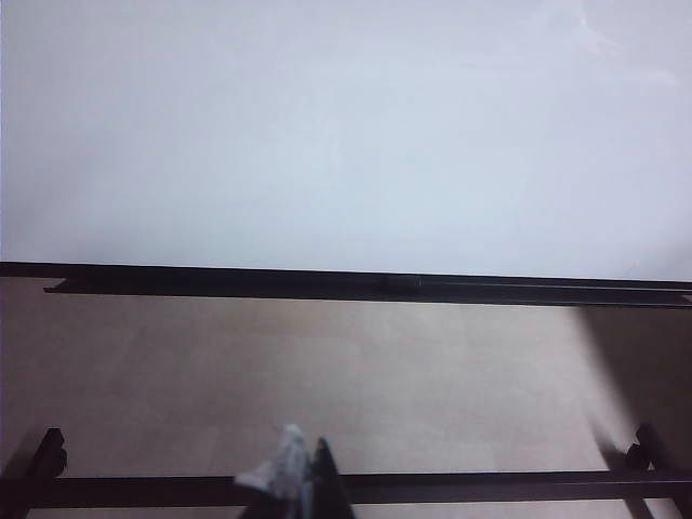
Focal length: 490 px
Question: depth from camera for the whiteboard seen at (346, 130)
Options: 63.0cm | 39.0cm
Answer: 39.0cm

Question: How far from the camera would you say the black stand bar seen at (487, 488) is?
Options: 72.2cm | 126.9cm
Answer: 72.2cm

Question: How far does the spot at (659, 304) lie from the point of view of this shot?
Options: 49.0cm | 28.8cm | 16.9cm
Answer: 49.0cm

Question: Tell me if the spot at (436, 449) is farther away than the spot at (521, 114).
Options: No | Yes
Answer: Yes

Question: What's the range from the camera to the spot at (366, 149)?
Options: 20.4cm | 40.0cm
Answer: 40.0cm

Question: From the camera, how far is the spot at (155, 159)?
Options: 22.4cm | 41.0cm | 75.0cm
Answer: 41.0cm

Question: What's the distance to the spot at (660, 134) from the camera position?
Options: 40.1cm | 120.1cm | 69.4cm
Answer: 40.1cm

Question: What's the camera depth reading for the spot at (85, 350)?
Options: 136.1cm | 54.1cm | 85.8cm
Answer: 136.1cm

